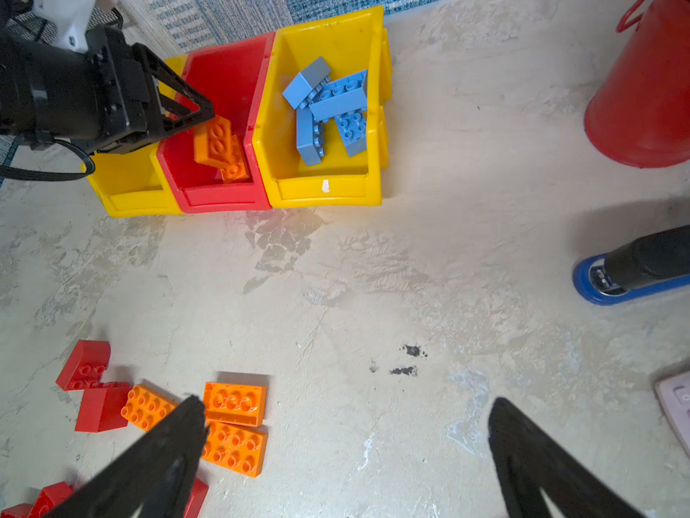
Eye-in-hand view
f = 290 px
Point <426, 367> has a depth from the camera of 25.3 cm.
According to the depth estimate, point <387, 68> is 30.2 cm from the camera.
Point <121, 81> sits 20.5 cm from the camera.
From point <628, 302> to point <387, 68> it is 29.0 cm.
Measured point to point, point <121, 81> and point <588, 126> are 38.9 cm apart.
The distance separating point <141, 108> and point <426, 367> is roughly 29.5 cm.
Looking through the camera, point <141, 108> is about 21.5 cm away.
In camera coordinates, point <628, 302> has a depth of 22.5 cm.
